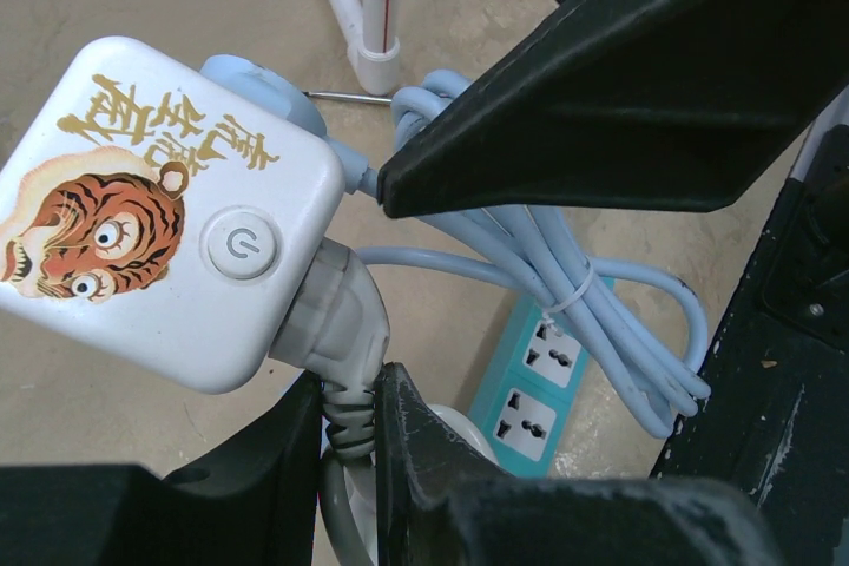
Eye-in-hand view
### Which wording, farther from or closer to, turns 'the socket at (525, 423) is ___ the lens than the white plug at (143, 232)' into a correct statement?
farther from

### A list sorted from nearest to farthest from the camera puts the white plug before the socket. Is that order wrong or correct?
correct

### In a horizontally flipped copy of this photo, is the white plug to the right or left of the socket?
right

### Suppose the socket gets packed so it sits right over the white plug. In the photo, does the socket move right or left?
left

